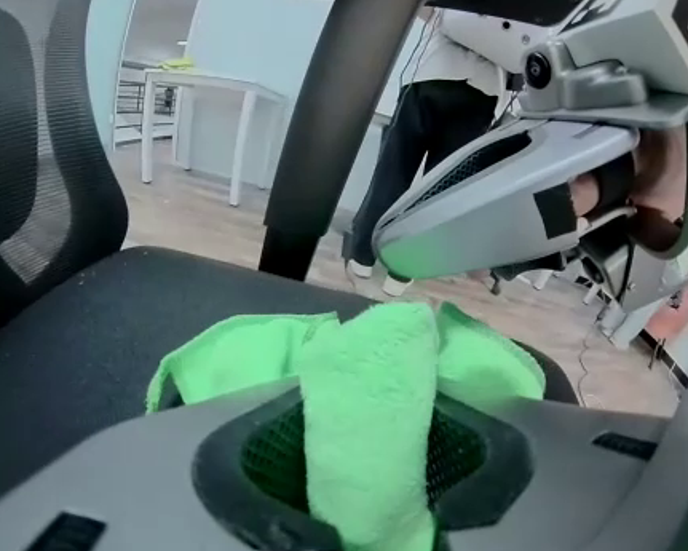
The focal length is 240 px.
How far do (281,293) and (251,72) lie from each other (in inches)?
88.09

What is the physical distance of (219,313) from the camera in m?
0.155

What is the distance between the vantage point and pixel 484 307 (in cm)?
128.6

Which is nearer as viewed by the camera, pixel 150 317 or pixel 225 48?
pixel 150 317

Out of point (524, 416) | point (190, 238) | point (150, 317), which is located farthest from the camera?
point (190, 238)

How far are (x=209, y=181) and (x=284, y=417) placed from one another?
2.142 meters

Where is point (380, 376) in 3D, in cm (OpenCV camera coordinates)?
(1.3, 3.6, 8.4)

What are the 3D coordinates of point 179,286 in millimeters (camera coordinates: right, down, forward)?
(-130, 11, 174)

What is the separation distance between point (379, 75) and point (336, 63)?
0.100ft

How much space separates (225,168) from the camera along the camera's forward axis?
6.174 ft

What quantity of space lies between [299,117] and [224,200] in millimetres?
1649

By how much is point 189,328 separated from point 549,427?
0.613 feet

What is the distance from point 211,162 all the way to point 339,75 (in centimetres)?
225.6

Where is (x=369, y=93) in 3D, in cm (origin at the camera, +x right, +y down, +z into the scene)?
(1.6, -12.2, 13.6)

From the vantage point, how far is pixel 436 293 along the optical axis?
1.275 metres

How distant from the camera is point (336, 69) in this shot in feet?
0.422

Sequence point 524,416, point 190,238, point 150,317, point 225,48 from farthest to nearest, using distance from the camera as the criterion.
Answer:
point 225,48
point 190,238
point 150,317
point 524,416

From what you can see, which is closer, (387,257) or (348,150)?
(387,257)

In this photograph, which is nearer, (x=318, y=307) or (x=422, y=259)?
(x=422, y=259)

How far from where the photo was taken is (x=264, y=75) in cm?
153.5

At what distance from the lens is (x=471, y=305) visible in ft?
4.167

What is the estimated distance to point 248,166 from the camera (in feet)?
5.960

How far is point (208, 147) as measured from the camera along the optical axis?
5.904ft
